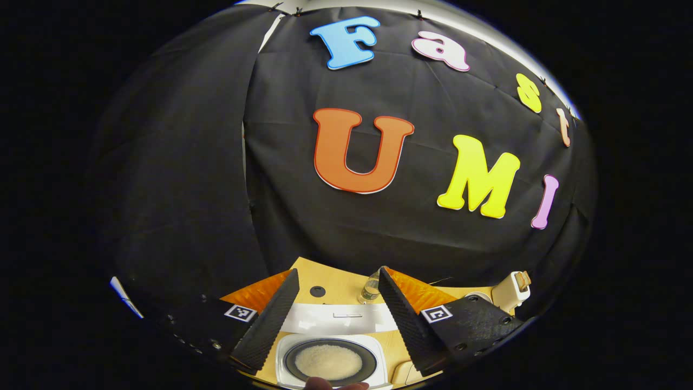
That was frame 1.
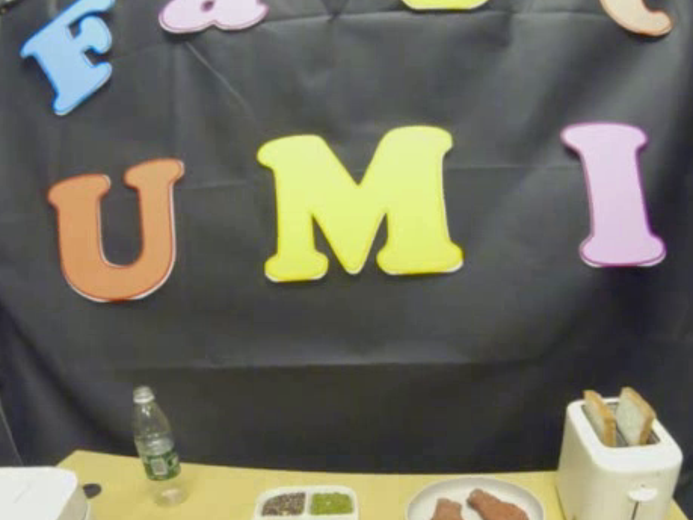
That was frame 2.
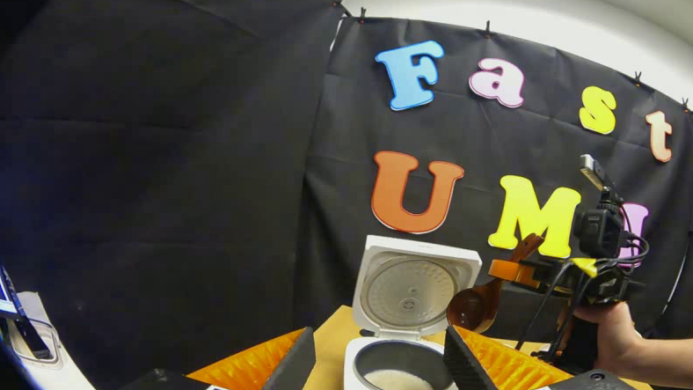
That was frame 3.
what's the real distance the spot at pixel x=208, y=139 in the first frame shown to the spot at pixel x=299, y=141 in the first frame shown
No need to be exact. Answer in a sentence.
A string stretched from the spot at pixel x=208, y=139 in the first frame shown to the spot at pixel x=299, y=141 in the first frame shown would measure 31 cm.
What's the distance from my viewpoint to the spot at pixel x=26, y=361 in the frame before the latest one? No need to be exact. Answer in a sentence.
The spot at pixel x=26, y=361 in the frame before the latest one is at a depth of 93 cm.
